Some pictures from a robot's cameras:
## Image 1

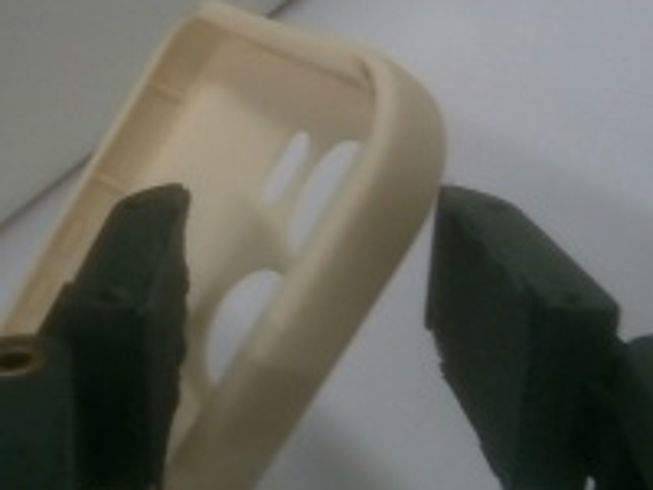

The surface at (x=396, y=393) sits 20 centimeters from the camera.
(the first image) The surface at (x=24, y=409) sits 6 centimeters from the camera.
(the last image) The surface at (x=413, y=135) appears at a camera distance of 9 centimeters.
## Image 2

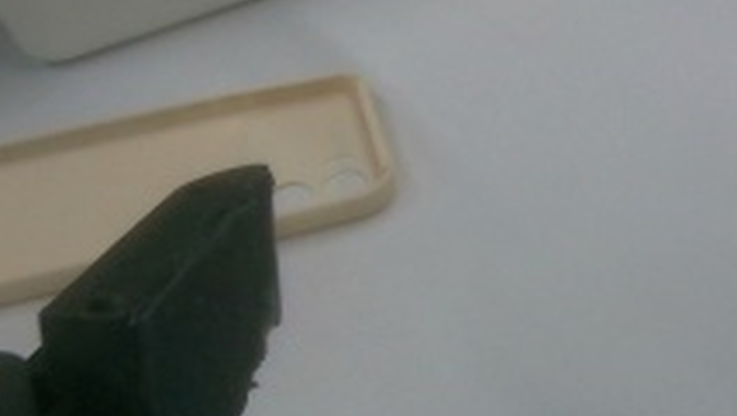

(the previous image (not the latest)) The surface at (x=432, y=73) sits 27 centimeters from the camera.
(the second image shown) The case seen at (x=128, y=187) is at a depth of 31 centimeters.
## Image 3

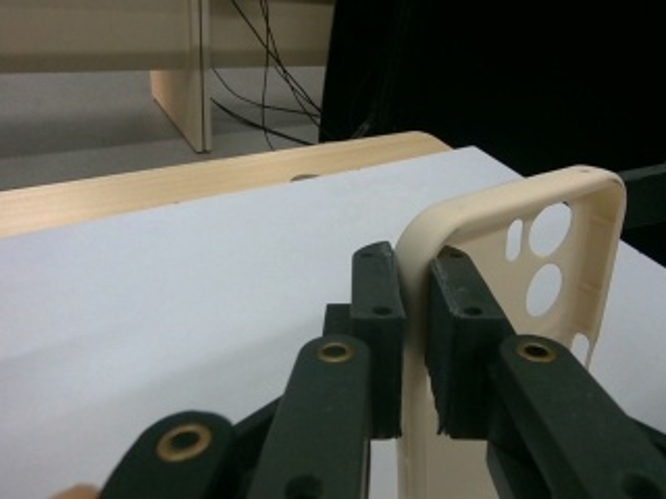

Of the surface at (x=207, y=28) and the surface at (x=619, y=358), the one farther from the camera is the surface at (x=207, y=28).
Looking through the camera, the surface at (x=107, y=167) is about 165 centimeters away.
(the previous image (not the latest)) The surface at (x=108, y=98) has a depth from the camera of 35 centimeters.
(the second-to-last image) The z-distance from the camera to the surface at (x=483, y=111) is 31 centimeters.
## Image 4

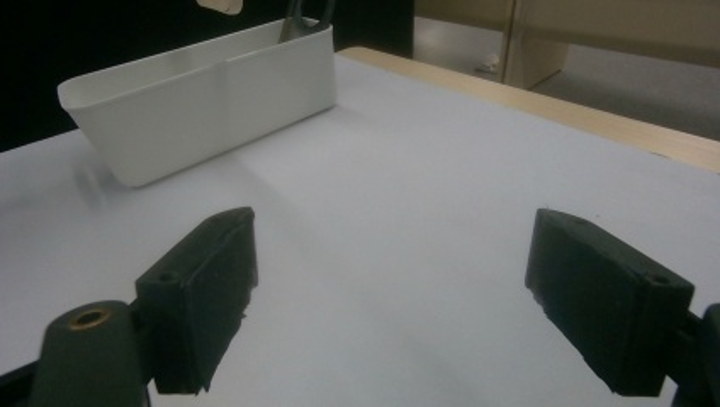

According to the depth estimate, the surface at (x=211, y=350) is 7 centimeters from the camera.
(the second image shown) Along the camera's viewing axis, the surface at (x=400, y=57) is 34 centimeters out.
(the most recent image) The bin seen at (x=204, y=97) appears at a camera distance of 36 centimeters.
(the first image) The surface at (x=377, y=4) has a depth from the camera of 30 centimeters.
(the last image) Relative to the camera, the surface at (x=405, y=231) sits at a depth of 29 centimeters.
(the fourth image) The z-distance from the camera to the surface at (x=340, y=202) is 33 centimeters.
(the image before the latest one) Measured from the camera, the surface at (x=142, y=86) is 223 centimeters away.
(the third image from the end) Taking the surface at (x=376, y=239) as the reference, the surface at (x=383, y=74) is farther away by 7 centimeters.
